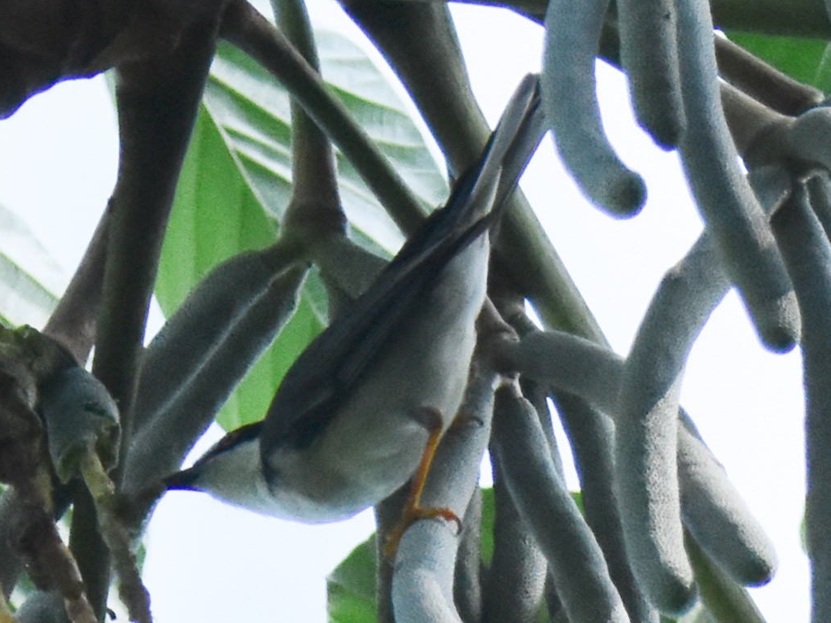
The real-world distance between the green leaf @ (260, 190) and the bird @ (378, 360) is approximately 17.7 cm.
Depth-wise, of the green leaf @ (260, 190) and the bird, the nearer is the bird.
The real-world length of the bird comes to approximately 11.3 cm.
